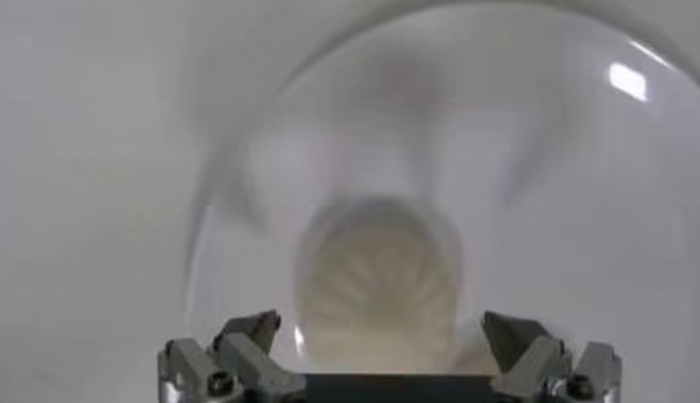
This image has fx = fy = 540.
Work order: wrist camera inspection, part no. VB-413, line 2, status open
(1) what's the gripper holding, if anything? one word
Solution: Unclear
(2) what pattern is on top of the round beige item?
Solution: It has ridges or folds fanning out from the middle.
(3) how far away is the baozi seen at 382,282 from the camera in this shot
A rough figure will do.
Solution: It's about 286 mm away.
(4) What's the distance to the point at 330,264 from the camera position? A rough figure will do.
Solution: Maybe 283 mm.
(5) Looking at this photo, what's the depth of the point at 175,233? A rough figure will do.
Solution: The depth is 284 mm.
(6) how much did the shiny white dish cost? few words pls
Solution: Can't tell from the photo.
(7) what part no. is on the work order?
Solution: The part number is VB-413.
